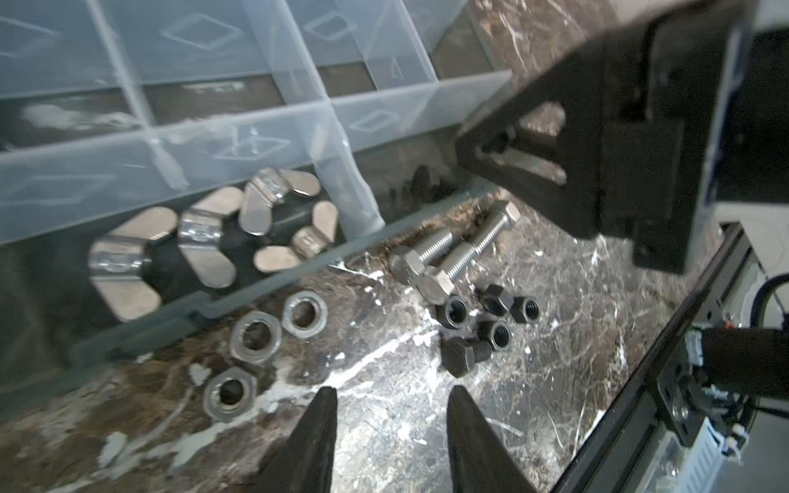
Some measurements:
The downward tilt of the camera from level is 63°.
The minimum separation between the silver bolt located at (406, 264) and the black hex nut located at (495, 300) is 0.043 m.
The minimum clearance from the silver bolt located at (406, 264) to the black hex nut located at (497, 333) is 0.060 m.
